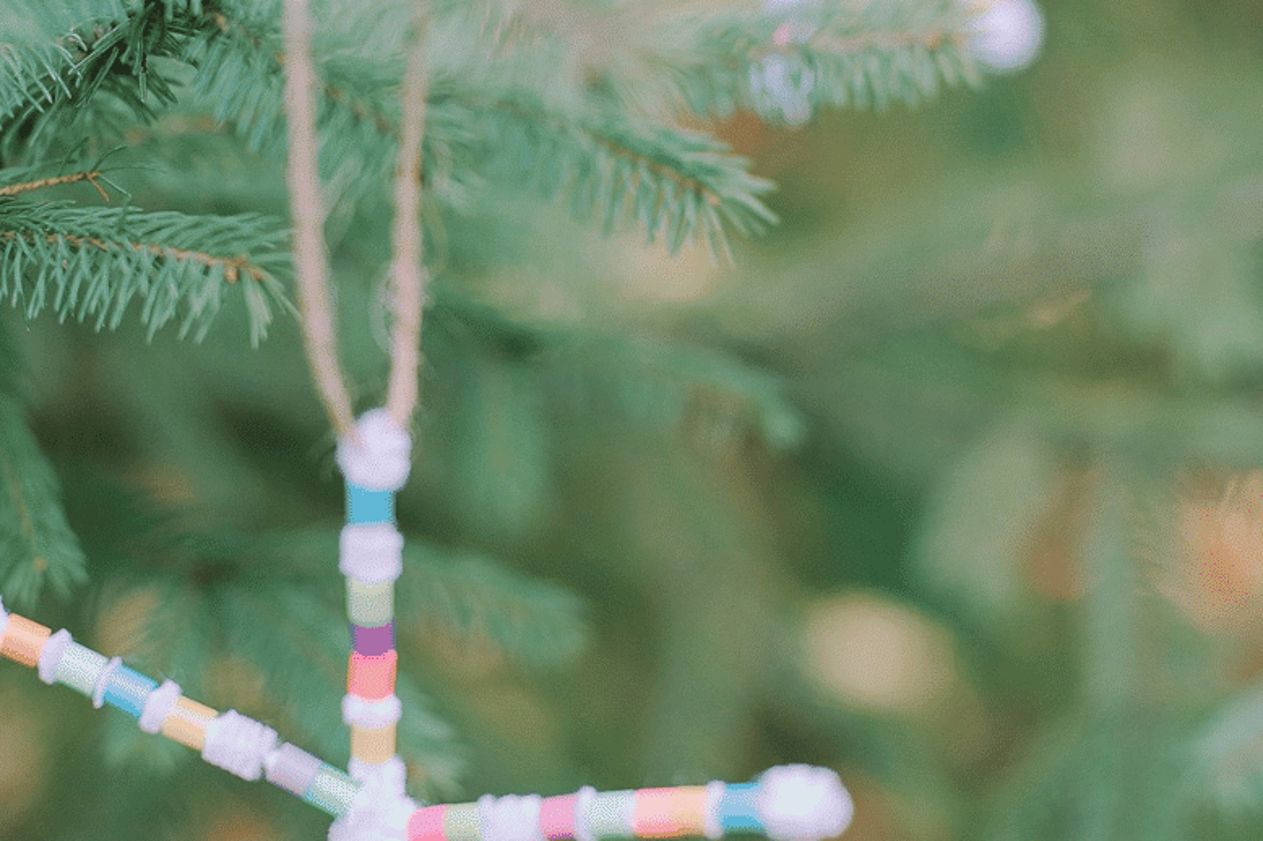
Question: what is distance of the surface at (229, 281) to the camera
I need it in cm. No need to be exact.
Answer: 22 centimetres or so.

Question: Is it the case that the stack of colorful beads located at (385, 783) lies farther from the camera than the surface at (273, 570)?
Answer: no

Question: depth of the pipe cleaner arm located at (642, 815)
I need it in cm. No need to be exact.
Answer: Close to 22 centimetres.

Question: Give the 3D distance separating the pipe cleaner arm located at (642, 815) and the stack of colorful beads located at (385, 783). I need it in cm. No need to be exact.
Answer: Somewhere around 3 centimetres.

